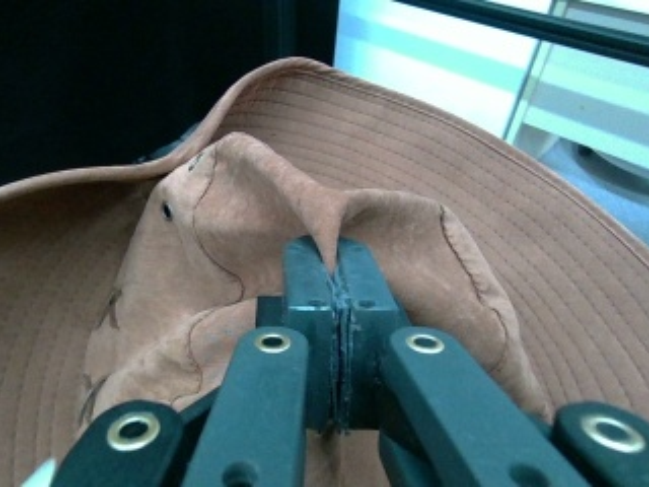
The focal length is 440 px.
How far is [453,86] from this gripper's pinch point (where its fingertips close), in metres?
1.497

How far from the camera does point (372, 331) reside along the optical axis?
82 millimetres

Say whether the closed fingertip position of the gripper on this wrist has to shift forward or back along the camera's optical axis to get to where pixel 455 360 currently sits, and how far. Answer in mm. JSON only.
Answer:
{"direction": "back", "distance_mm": 45}

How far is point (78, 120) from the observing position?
4.306 ft

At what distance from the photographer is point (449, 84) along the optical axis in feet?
4.789

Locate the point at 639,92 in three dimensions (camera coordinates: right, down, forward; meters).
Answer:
(0.819, -0.395, 1.227)

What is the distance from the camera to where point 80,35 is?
1.169 meters

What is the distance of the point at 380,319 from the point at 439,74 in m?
1.529

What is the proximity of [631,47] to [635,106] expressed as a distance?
243mm

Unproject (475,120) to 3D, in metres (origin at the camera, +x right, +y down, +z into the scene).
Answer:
(0.489, -0.401, 1.489)

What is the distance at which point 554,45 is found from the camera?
4.147 feet

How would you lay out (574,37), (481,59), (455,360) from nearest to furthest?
(455,360)
(574,37)
(481,59)

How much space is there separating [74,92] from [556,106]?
1430mm

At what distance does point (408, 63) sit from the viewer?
149.0 cm

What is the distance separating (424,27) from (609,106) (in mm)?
564

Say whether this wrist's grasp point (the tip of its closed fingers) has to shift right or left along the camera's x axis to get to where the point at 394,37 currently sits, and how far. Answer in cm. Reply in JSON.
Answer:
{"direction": "right", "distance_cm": 22.6}

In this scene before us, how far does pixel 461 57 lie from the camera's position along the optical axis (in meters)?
1.390

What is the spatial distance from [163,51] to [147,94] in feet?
0.503

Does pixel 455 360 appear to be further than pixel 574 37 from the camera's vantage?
No

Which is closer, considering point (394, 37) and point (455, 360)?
point (455, 360)

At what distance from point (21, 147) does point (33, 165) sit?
0.249 ft

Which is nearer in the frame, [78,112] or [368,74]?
[78,112]

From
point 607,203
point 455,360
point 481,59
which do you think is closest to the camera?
point 455,360

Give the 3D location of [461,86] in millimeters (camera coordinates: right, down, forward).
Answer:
(431, -501, 1445)

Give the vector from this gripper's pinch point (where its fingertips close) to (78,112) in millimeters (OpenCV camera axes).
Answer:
(-764, -414, 1185)

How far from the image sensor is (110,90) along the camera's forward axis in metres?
1.346

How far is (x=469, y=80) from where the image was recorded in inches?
55.82
